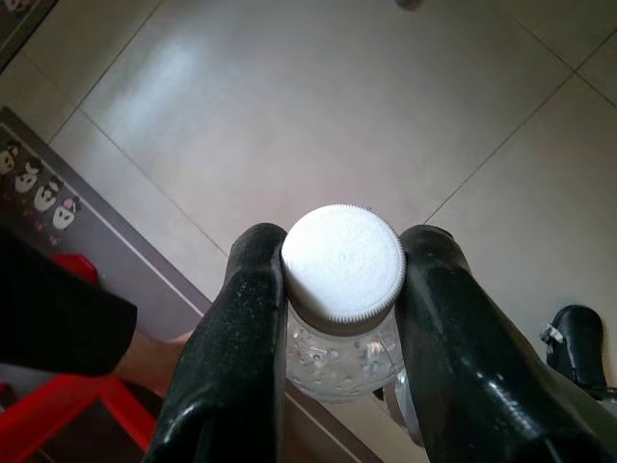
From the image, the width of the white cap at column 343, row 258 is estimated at 25 mm.
